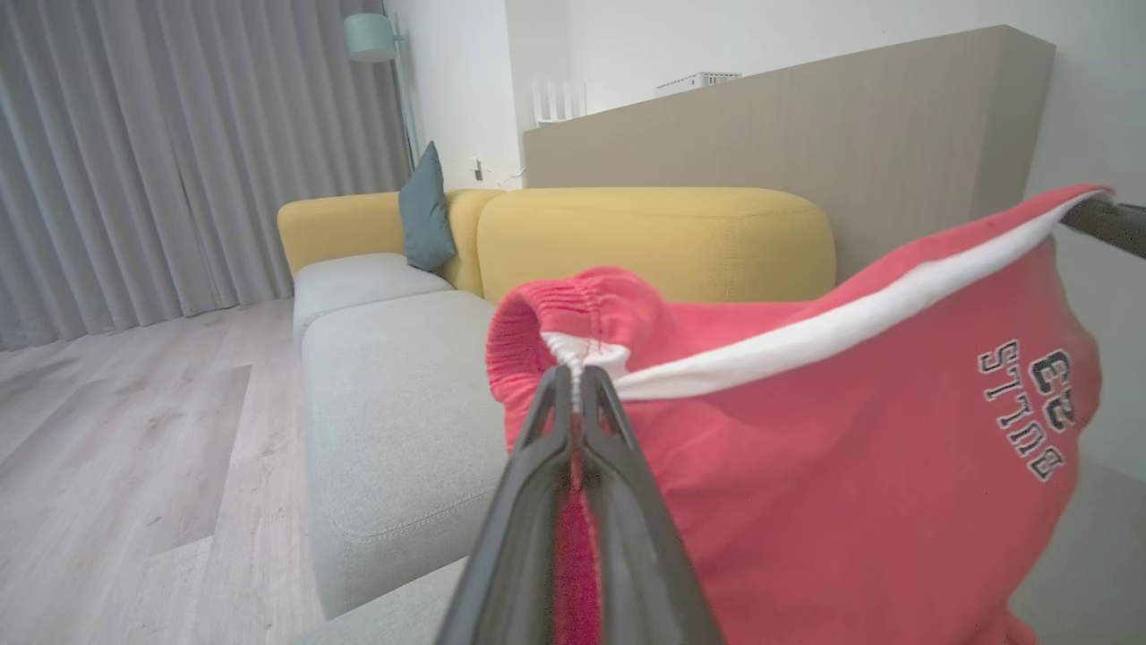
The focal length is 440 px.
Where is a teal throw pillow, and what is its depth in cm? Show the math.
Position in the image: (431, 249)
Endpoints: (415, 168), (433, 270)
Span in the image = sqrt((433 - 415)^2 + (270 - 168)^2) = 104 px
Physical span: about 43.4 cm
Distance from the camera = focal length * physical span / span in the image = 440 * 43.4 / 104 = 183.6 cm
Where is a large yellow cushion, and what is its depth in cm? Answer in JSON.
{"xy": [726, 245], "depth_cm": 67.7}
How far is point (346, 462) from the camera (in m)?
0.646
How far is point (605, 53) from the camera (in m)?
1.649
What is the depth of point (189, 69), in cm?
263.3
